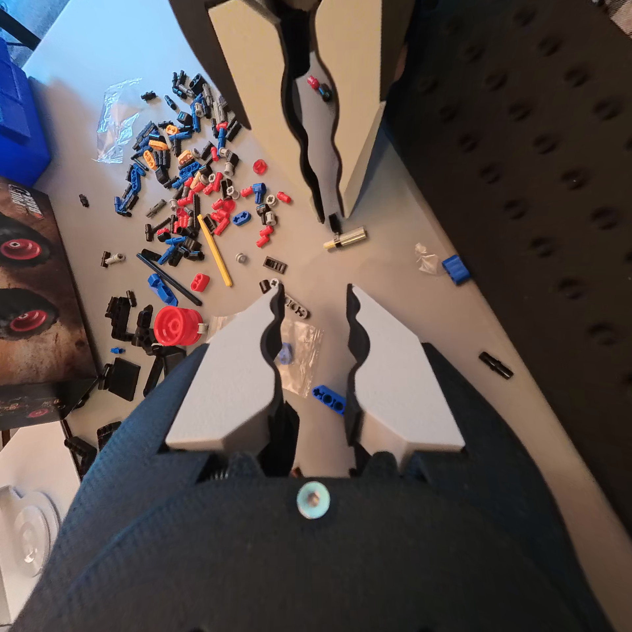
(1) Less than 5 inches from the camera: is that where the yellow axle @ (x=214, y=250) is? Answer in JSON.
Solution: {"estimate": false}
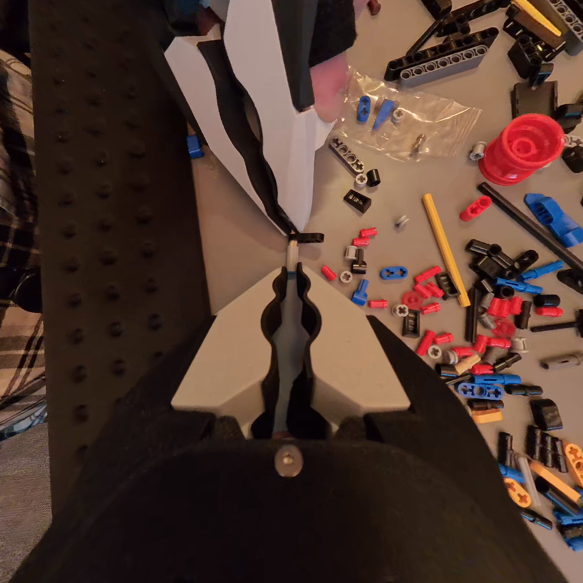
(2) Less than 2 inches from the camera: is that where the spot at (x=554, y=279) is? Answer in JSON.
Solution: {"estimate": false}
